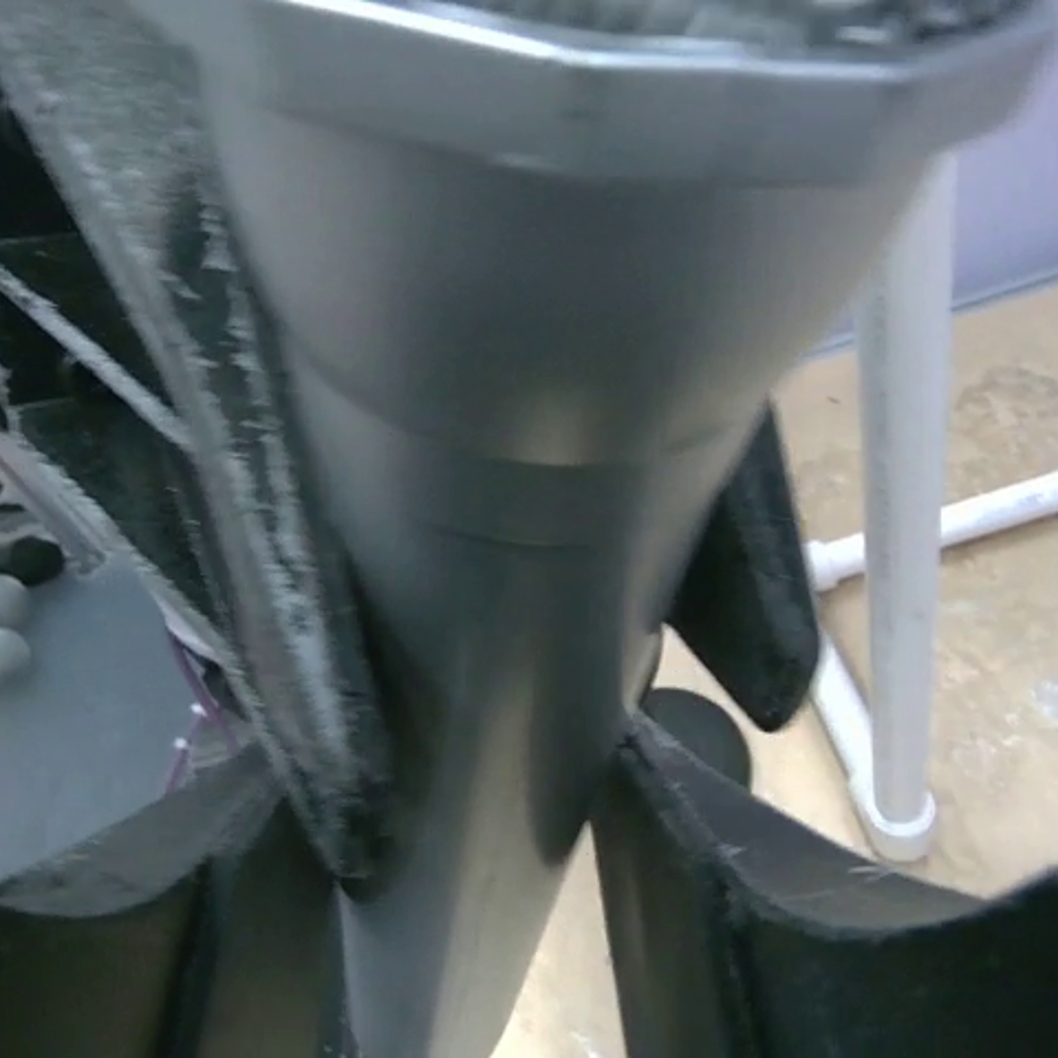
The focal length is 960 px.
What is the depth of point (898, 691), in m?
0.39
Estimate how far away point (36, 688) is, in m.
0.84
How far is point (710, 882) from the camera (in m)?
0.08
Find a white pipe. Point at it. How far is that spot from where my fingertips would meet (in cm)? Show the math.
Where the fingertips would meet: pixel (470, 712), depth ≈ 14.8 cm
White pipe: pixel (902, 331), depth ≈ 26.1 cm
Forward = object depth − fingertip depth = 26.1 − 14.8 = 11.3 cm
Right of the fingertips ≈ 11.7 cm
Down from the fingertips ≈ -8.4 cm
Straight-line distance = √(forward² + right² + down²) = √(11.3² + 11.7² + (-8.4)²) = 18.3 cm
